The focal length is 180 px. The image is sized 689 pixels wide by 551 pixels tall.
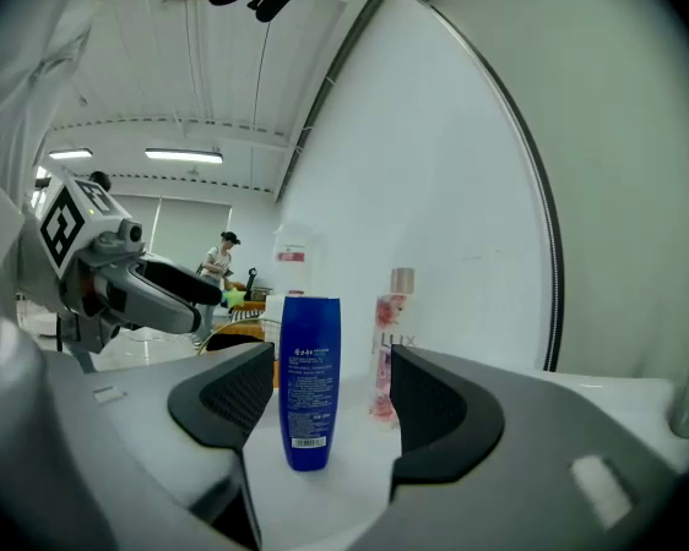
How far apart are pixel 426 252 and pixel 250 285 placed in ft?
11.215

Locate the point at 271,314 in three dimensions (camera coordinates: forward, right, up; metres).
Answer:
(1.048, -0.430, -0.236)

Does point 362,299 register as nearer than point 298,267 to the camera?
Yes

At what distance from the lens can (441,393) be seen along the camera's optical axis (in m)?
0.057

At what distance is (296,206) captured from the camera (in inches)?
76.86

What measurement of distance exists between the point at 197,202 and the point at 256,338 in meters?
3.710

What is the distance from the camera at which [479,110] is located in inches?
10.22

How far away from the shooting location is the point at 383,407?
211 millimetres

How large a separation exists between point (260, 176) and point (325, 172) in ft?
8.331

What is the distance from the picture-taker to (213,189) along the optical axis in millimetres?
3026

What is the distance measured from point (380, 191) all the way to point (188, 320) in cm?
63.5

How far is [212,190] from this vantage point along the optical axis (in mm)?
3019

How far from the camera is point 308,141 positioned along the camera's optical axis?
1.791 meters

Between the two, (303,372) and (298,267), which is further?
(298,267)

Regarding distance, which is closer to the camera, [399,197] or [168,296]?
[168,296]

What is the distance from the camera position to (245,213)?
133.26 inches

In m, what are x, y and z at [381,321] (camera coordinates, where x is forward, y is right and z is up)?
(0.228, 0.047, -0.057)

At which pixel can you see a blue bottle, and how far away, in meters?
(308, 381), 0.148 meters

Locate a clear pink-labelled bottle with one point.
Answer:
[390,343]
